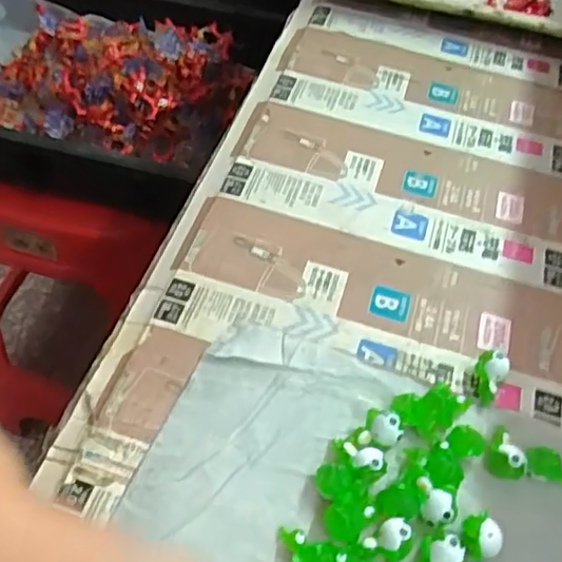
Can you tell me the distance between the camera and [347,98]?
1.498ft

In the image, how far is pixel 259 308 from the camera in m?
0.345

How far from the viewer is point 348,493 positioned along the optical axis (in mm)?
274

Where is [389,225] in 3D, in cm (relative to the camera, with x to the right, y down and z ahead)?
(6.3, -3.3, 38.9)

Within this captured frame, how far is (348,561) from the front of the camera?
0.261 metres

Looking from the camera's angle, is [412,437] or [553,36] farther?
[553,36]

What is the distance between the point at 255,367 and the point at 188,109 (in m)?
0.510

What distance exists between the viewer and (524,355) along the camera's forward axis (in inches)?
13.37

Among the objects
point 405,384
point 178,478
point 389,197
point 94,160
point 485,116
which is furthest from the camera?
point 94,160

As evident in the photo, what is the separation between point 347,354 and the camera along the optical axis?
33.2 centimetres

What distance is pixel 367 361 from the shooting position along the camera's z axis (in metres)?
0.330

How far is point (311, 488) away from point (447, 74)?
32.6cm

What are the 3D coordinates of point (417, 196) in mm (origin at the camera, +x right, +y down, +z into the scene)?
(82, -51, 404)

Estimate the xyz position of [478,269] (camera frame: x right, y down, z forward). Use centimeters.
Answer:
(11.0, -0.7, 37.5)

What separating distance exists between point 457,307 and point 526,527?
0.114 meters

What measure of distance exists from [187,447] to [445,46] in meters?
0.364

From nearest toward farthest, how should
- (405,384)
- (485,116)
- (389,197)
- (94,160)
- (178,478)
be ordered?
(178,478)
(405,384)
(389,197)
(485,116)
(94,160)

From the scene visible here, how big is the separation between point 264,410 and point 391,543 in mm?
80

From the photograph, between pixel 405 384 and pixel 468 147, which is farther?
pixel 468 147

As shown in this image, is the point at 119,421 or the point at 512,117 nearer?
the point at 119,421

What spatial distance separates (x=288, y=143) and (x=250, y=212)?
6.6 centimetres

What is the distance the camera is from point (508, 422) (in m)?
0.314

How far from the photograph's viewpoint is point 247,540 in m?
0.273
